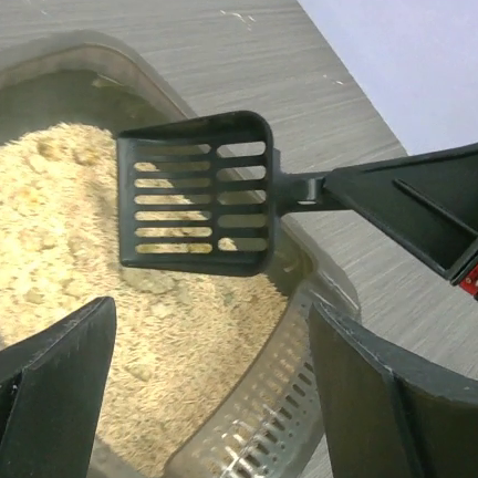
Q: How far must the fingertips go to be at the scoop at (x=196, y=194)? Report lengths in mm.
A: The fingertips are 144 mm from the scoop at (x=196, y=194).
